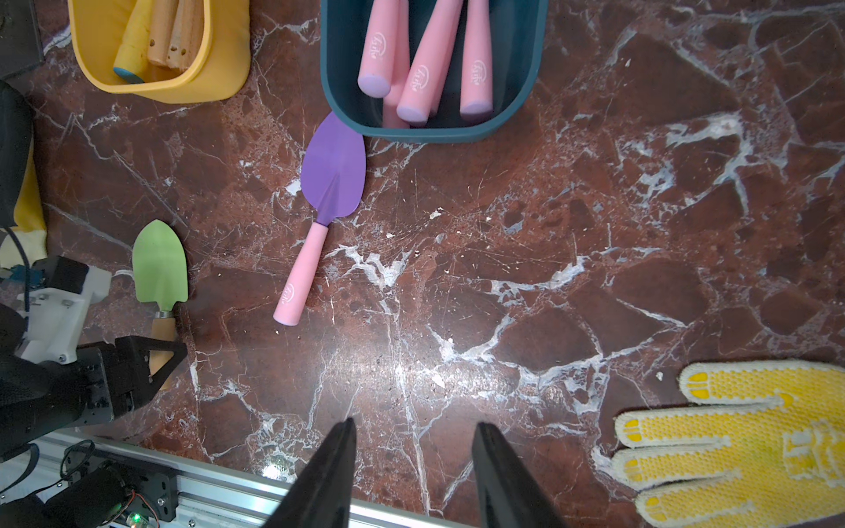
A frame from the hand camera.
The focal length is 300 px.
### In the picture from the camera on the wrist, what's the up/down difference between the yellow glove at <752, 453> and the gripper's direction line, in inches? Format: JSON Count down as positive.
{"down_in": 6.0}

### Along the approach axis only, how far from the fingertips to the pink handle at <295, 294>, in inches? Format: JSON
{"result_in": 7.6}

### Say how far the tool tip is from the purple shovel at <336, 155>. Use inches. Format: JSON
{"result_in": 10.5}

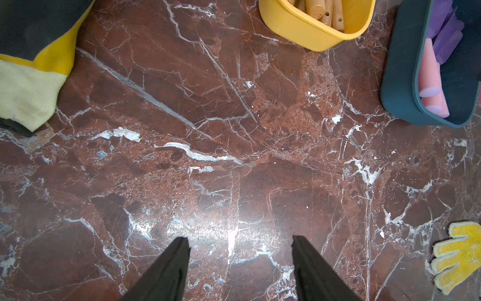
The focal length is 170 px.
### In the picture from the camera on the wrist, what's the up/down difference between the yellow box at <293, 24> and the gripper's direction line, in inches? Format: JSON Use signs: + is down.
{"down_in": -5.0}

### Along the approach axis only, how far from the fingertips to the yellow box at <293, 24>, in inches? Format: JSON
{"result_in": 8.4}

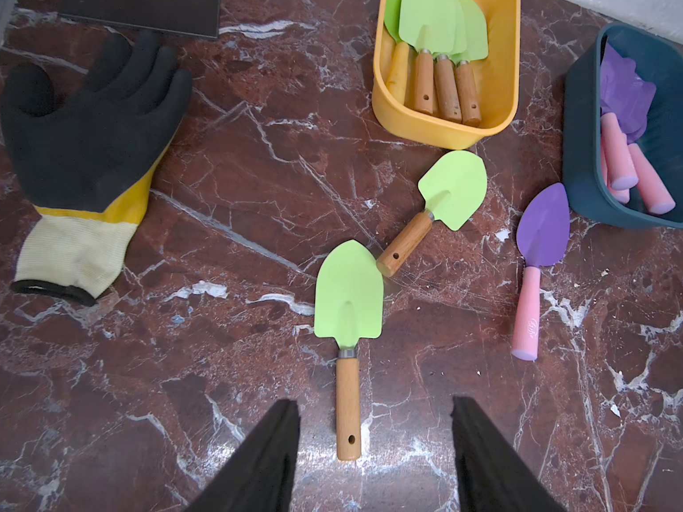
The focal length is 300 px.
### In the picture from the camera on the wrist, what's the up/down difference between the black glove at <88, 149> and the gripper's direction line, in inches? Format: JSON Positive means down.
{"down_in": -1.6}

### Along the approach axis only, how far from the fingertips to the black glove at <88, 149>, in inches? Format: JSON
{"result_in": 7.9}

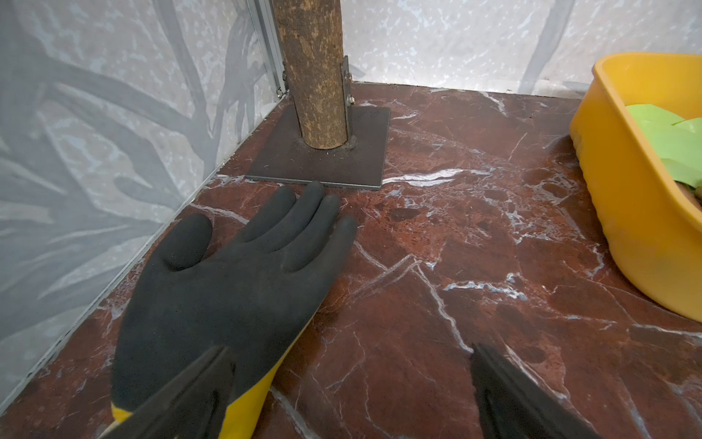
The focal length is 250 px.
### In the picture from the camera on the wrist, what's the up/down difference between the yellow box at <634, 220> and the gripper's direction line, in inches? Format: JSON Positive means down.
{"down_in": -0.5}

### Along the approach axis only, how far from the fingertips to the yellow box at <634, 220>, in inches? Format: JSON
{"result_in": 3.2}

